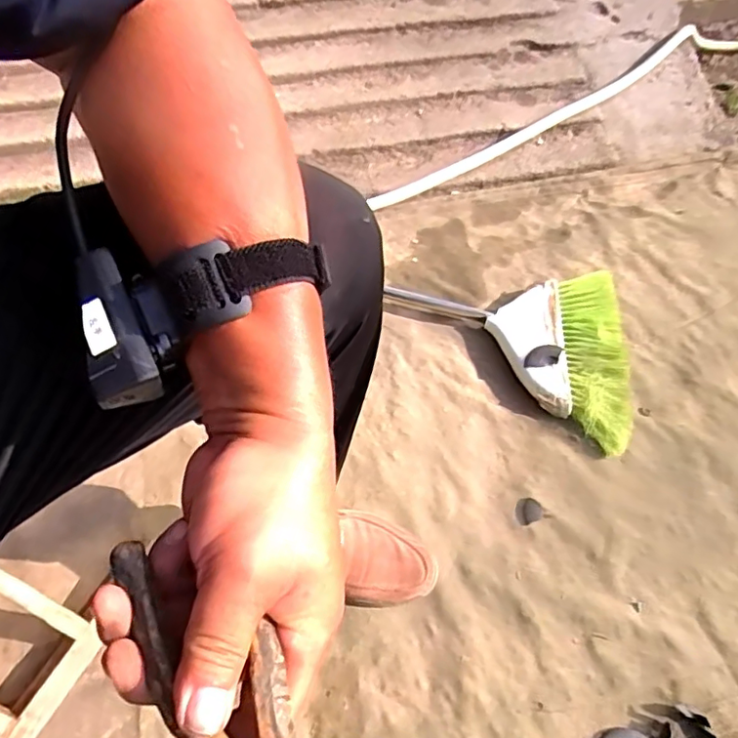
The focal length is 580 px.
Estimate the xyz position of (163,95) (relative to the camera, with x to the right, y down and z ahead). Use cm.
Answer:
(-8.8, -11.7, 24.6)

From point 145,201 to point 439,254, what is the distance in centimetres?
75.0

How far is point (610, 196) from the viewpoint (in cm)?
100.5

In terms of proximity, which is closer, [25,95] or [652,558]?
[652,558]

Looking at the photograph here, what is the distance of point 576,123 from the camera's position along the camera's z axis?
1.054m

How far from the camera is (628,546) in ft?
2.248

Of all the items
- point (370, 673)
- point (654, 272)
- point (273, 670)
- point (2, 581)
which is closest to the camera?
point (273, 670)

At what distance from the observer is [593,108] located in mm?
1056

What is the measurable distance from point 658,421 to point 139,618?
0.729 m

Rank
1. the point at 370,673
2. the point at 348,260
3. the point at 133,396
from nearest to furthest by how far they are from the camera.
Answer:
the point at 133,396 → the point at 348,260 → the point at 370,673

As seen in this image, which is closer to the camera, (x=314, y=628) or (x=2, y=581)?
(x=314, y=628)

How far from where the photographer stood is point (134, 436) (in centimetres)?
35.4

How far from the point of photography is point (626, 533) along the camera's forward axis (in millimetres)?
696

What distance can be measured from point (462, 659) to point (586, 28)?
3.658 ft

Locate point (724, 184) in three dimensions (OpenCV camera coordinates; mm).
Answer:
(617, -319, 1002)

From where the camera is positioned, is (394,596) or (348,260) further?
(394,596)

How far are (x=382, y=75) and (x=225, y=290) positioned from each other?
3.328 ft

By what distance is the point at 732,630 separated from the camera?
0.627m

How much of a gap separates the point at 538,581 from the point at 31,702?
1.789 ft

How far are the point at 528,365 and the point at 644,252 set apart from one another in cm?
32.9

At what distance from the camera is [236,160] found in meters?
0.260

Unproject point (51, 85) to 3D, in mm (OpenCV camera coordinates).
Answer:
(-563, -502, 1023)

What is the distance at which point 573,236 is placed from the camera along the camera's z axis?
96.6 centimetres
